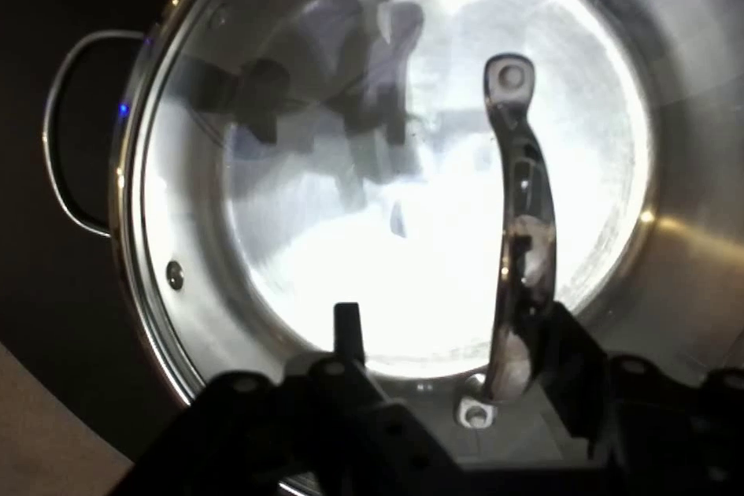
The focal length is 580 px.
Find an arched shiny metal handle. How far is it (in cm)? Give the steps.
Position in the image: (524, 294)
Opposite edges: (517, 398), (521, 57)
Size in pixels = sqrt((521 - 517)**2 + (398 - 57)**2) = 341 px
True size ~ 9.5 cm
Distance = focal length * true size / size in pixels = 580 * 9.5 / 341 = 16.2 cm
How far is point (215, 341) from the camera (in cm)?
26.0
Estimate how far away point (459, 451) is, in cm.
28.2
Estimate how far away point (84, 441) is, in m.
1.247
